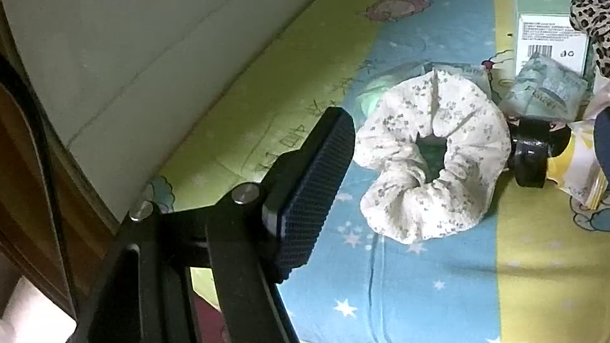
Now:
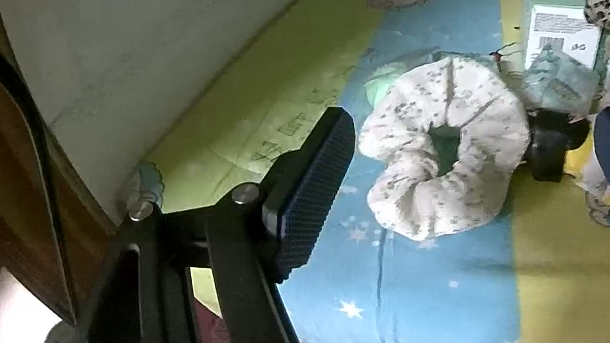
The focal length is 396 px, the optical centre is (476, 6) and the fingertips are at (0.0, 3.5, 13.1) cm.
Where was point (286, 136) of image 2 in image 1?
[286, 147]
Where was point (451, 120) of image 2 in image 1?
[436, 131]
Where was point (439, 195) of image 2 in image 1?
[425, 202]
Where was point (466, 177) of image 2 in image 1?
[450, 184]
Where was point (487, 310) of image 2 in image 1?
[471, 310]
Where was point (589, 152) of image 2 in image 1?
[571, 158]
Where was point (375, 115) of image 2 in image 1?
[366, 127]
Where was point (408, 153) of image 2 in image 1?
[396, 162]
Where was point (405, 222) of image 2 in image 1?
[394, 227]
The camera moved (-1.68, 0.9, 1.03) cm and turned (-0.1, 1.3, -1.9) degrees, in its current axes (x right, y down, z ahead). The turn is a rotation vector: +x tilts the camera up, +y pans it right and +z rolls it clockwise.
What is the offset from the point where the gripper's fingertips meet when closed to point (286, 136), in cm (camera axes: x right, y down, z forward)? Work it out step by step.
Same point in image 1: (286, 147)
Lens distortion: too large to triangulate
Depth: about 24.5 cm
Right of the camera: about -13.4 cm
Down from the camera: about 9.2 cm
Offset = (right, down, depth) - fingertips = (-13.4, 9.2, 24.5) - (0.0, 3.5, 13.1) = (-13.4, 5.7, 11.4) cm
Between the fingers? no
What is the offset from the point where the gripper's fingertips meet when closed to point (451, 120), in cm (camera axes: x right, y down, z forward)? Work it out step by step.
Same point in image 1: (436, 131)
Lens distortion: small
Without the rotation = (436, 131) rotated by (0.1, -1.3, 1.9) degrees = (423, 129)
Parallax in x = 423 - 451 = -28 px
Pixels from centre = 423 - 476 = -53 px
Depth = (focal length * move right - pixels from centre * move ahead) / parallax = (396 * (-1.68) - (-53) * 1.03) / (-28) = (-665.28 - (-54.59)) / (-28) = -610.69 / (-28) = 21.8 cm
Right of the camera: about -1.4 cm
Down from the camera: about 6.5 cm
Offset = (right, down, depth) - fingertips = (-1.4, 6.5, 21.8) - (0.0, 3.5, 13.1) = (-1.4, 3.0, 8.7) cm
Between the fingers? no
